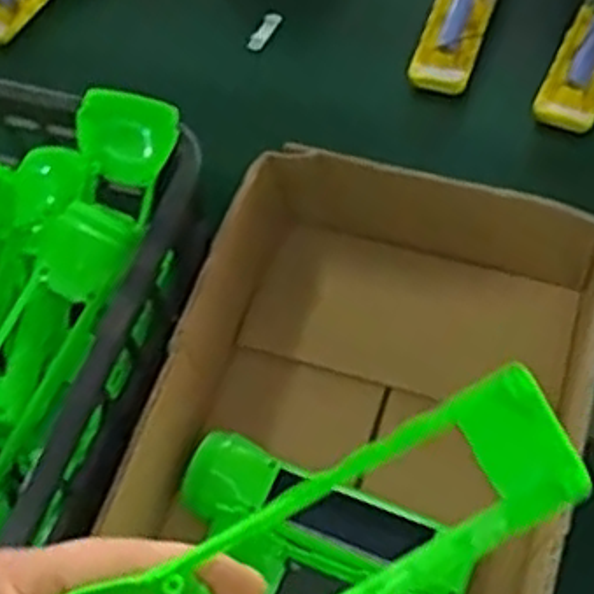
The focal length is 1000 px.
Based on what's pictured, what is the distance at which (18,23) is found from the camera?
0.81 m

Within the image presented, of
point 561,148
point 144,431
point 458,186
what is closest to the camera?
point 144,431

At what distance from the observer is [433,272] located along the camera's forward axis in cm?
63.5

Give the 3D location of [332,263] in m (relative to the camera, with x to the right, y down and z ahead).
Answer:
(0.022, -0.021, 0.625)

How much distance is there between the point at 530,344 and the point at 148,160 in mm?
269

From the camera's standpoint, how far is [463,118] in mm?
739

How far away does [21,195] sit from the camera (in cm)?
59.2

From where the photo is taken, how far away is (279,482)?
57.4cm

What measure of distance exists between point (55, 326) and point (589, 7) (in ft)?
1.53

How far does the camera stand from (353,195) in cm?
61.3

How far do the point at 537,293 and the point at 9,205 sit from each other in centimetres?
33.0

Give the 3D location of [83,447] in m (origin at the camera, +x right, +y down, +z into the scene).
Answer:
(-0.112, 0.079, 0.531)

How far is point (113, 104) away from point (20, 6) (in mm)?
335

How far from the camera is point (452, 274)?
635 millimetres

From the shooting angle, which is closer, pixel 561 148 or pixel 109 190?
pixel 109 190

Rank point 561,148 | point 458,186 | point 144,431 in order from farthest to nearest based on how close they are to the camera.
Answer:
1. point 561,148
2. point 458,186
3. point 144,431

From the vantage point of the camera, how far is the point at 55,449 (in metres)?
0.48

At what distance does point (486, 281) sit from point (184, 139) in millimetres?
218

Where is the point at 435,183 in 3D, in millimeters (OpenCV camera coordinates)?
(85, -70, 611)

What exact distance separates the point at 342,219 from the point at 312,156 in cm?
4.3

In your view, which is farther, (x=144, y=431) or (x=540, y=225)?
(x=540, y=225)

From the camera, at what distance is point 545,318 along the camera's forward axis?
0.64 m
